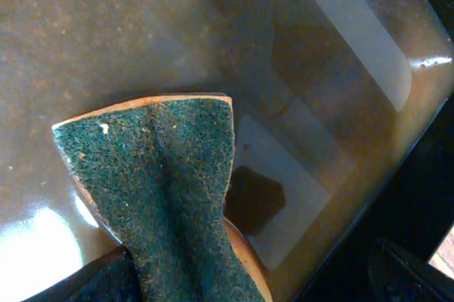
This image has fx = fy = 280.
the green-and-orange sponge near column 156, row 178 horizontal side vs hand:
left
